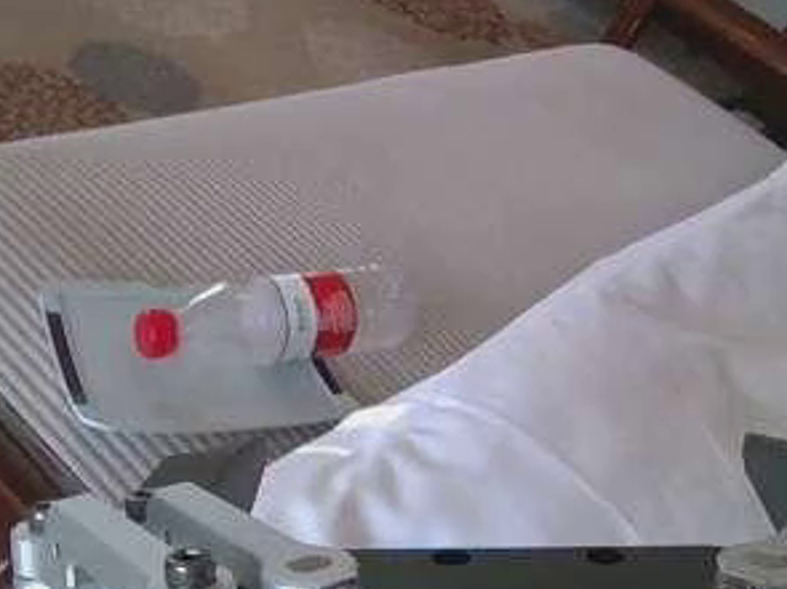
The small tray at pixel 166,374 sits 69 centimetres from the camera.
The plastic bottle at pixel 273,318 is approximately 6 centimetres in width.
